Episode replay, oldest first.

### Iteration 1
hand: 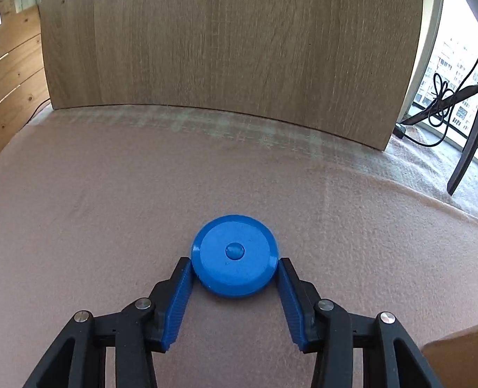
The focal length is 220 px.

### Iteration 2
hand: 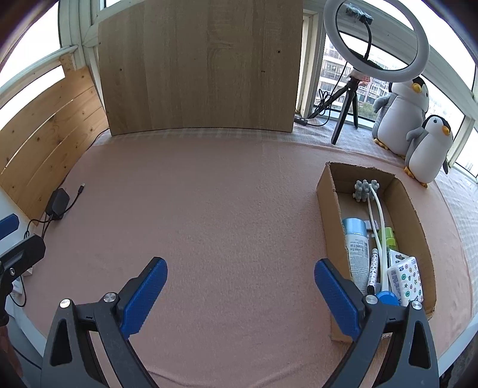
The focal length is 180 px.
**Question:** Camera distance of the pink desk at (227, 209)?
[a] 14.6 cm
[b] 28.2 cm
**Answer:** b

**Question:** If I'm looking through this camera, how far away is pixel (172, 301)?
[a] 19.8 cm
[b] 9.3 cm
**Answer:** a

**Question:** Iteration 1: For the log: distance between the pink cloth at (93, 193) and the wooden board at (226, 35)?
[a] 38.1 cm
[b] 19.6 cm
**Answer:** b

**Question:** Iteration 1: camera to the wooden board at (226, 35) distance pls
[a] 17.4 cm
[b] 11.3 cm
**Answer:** a

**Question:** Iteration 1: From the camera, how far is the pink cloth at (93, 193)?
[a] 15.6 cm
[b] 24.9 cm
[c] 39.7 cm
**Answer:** a

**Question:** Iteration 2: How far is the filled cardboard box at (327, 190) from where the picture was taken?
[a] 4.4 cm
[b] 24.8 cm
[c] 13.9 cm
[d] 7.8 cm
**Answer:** b

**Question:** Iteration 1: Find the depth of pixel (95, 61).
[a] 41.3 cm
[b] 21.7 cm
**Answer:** b

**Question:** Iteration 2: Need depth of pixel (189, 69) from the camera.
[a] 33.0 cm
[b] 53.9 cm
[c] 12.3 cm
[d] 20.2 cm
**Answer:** a

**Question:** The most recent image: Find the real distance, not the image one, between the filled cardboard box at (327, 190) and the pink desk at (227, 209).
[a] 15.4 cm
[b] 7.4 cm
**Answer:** a

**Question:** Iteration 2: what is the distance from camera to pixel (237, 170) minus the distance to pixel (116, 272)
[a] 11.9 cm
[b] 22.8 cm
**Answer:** a

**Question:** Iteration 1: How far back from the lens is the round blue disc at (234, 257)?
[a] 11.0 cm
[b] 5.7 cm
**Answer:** a

